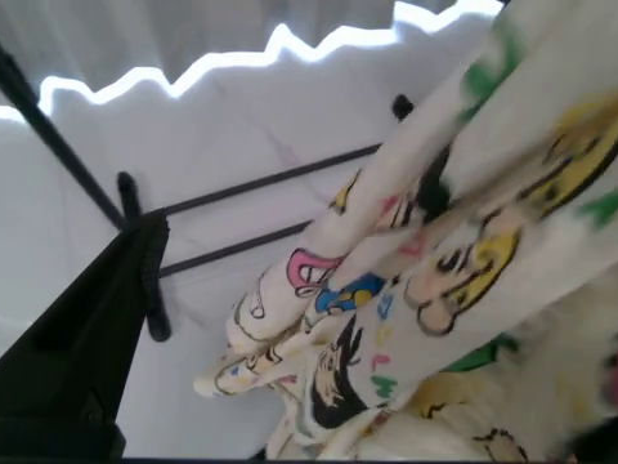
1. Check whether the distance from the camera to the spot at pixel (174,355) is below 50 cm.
No
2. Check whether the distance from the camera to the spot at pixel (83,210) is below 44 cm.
No
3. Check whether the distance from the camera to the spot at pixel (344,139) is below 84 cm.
No
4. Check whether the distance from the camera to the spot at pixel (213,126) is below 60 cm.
No
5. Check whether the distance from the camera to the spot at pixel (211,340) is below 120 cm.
Yes
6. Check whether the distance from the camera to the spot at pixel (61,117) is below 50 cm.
No
